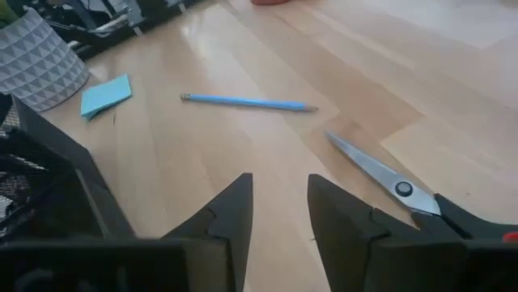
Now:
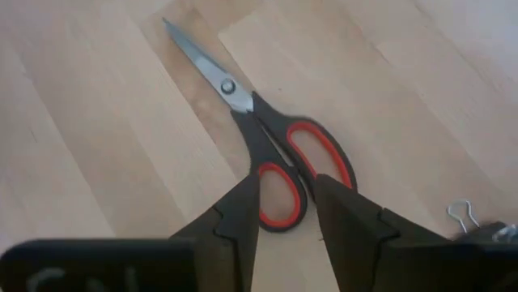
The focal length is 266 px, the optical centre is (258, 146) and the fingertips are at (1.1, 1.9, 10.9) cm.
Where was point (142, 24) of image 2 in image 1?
[303, 135]
